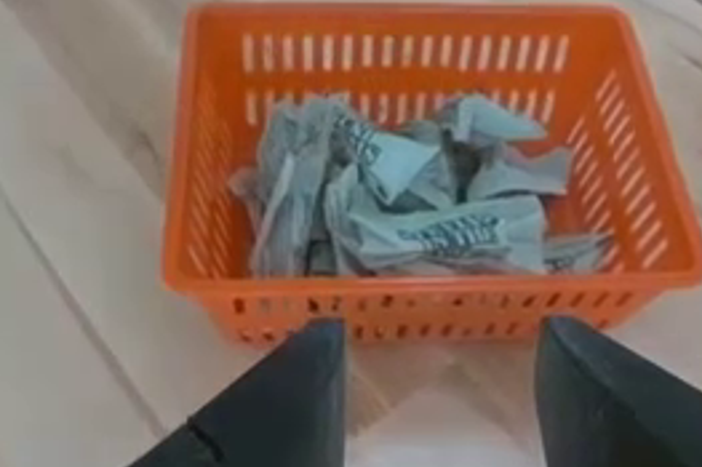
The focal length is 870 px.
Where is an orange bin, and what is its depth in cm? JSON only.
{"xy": [551, 57], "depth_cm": 31.7}
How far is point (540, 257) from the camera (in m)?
0.268
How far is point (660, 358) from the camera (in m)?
0.290
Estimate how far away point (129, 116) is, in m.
0.341
